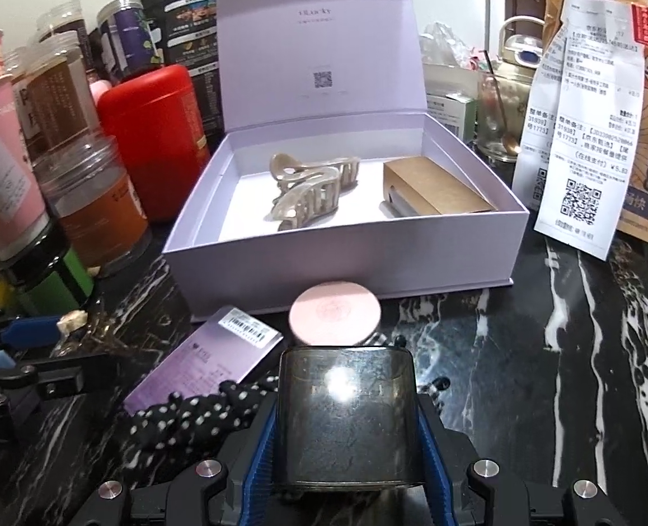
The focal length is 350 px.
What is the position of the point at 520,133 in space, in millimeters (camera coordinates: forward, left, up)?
(377, -250, 180)

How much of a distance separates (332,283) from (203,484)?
0.146m

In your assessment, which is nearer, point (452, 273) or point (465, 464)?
point (465, 464)

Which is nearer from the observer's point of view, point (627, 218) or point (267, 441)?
point (267, 441)

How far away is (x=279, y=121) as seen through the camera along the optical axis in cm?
35.2

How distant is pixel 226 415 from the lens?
13.2cm

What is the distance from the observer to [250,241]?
0.606ft

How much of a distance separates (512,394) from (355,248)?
118 mm

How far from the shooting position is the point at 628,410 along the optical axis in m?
0.126

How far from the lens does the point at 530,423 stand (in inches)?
5.42

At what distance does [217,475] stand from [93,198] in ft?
0.849

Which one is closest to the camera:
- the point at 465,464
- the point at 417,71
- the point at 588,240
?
the point at 465,464

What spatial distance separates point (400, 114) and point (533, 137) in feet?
0.485

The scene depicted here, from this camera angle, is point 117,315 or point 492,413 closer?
point 492,413

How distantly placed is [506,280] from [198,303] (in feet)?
0.672

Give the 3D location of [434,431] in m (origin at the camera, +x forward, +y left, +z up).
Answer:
(0.085, -0.031, -0.047)

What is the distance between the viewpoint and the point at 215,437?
12.9 centimetres

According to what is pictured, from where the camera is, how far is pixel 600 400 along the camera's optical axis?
13.7 centimetres

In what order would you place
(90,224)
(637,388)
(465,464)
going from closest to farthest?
(465,464), (637,388), (90,224)

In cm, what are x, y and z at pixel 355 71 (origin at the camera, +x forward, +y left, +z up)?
(33.4, -3.0, 21.0)

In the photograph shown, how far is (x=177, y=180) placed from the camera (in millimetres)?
312

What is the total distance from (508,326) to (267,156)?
0.299 metres

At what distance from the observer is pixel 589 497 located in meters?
0.048
